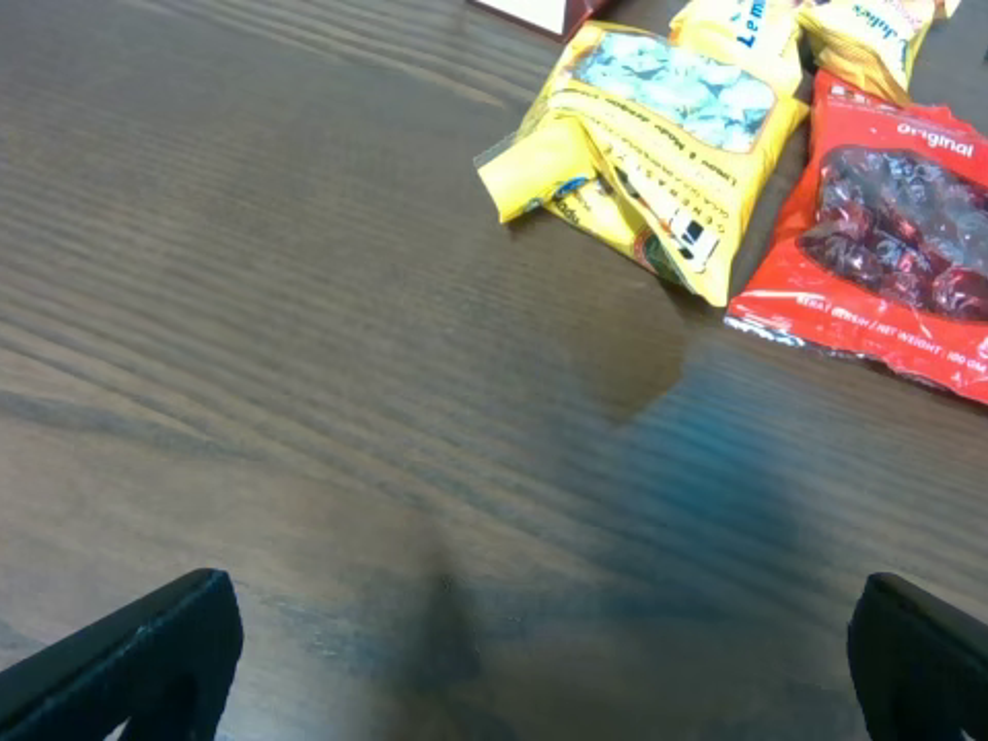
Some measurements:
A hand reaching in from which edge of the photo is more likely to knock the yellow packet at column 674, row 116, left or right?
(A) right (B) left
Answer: A
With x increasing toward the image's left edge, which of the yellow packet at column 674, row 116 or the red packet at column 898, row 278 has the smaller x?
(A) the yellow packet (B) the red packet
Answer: B
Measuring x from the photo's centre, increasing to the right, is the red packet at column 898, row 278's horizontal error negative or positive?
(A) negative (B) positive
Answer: B
